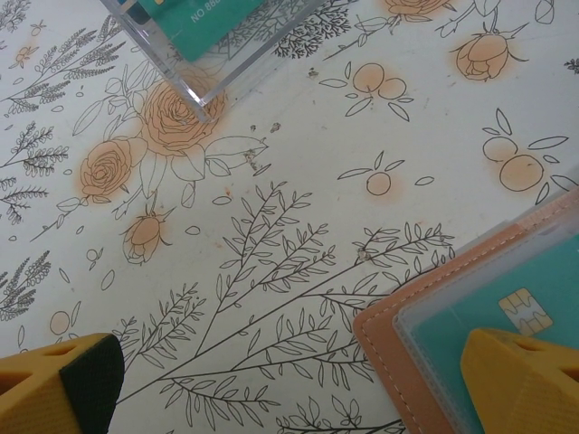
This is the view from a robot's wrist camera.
The lateral and vertical move bringing the gripper in line with the teal credit card at (194,24) is 3.9 centimetres to the left and 8.1 centimetres up.
Depth-wise, along the approach, the teal credit card at (194,24) lies in front of the fingers by 8.8 centimetres.
